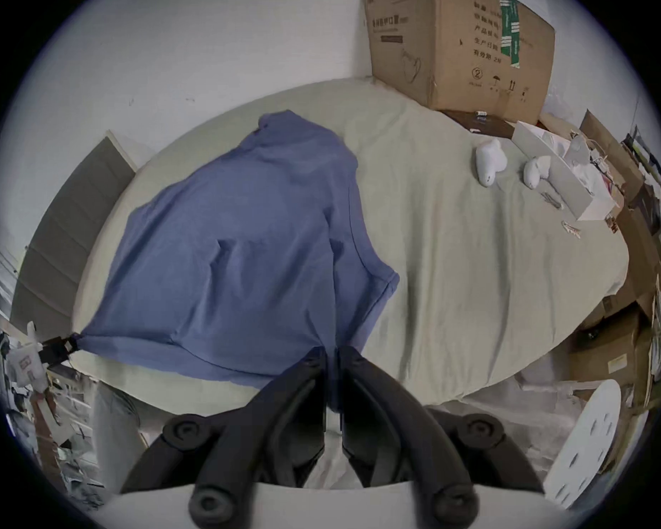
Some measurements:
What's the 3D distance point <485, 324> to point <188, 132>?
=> 135.0 cm
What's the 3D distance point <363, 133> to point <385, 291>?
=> 34.0 cm
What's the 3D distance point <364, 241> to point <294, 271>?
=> 8.0 cm
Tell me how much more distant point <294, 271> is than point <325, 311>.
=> 3.0 cm
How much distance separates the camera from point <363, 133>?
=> 35.5 cm
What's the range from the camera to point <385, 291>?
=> 18.1 cm
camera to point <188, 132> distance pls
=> 76.1 cm
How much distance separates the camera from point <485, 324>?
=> 16.1 cm
